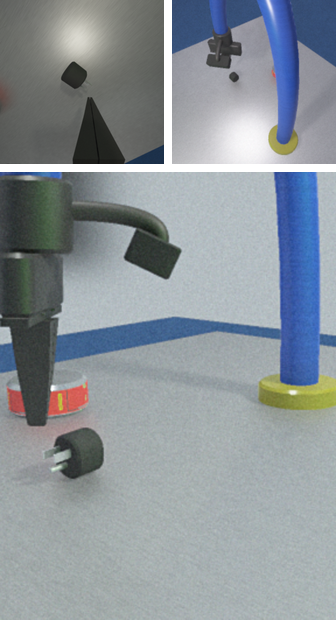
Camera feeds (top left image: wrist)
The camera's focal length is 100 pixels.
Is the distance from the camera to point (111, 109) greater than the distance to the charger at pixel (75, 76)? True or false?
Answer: true
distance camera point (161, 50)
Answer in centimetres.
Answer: roughly 15.6cm
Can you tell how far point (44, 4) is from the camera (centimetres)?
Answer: roughly 12.5cm
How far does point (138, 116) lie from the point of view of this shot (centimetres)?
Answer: roughly 21.9cm
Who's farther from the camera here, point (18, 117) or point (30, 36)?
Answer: point (18, 117)
